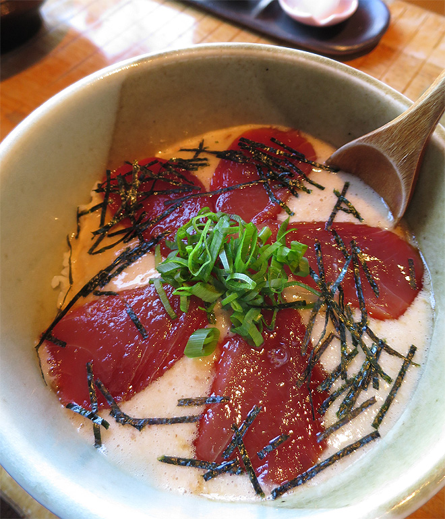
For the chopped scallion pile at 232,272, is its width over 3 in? No.
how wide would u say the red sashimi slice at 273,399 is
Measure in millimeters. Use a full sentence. The true width of the red sashimi slice at 273,399 is 32 mm.
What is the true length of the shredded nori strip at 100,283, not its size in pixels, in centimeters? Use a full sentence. Taking its longest dimension, the shredded nori strip at 100,283 measures about 6.1 cm.
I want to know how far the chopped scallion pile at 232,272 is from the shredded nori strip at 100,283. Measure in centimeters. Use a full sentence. In the real scene, the chopped scallion pile at 232,272 and the shredded nori strip at 100,283 are separated by 5.0 cm, point to point.
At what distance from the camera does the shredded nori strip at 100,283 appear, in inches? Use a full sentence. The camera is separated from the shredded nori strip at 100,283 by 6.9 in.
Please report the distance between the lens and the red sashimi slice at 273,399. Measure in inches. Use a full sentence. Looking through the camera, the red sashimi slice at 273,399 is about 5.9 in away.
